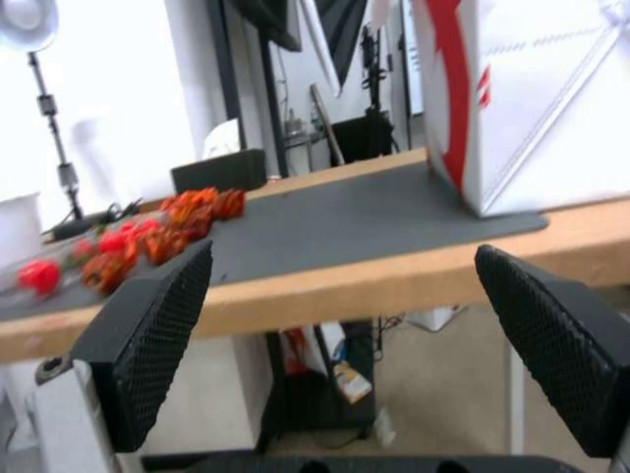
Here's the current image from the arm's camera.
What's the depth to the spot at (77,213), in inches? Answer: 33.3 in.
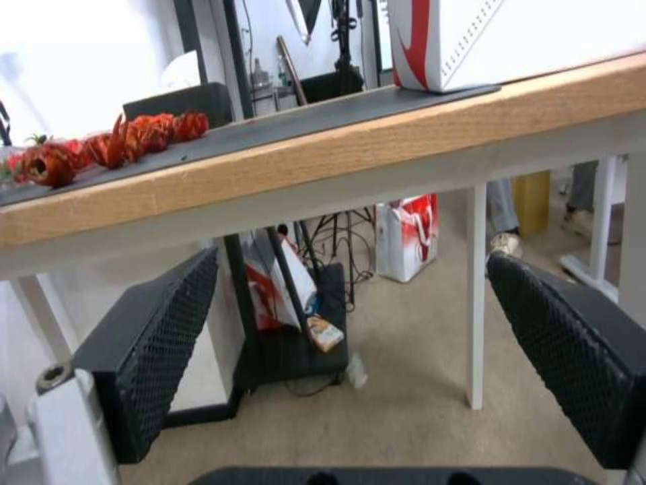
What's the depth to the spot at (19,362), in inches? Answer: 39.8 in.
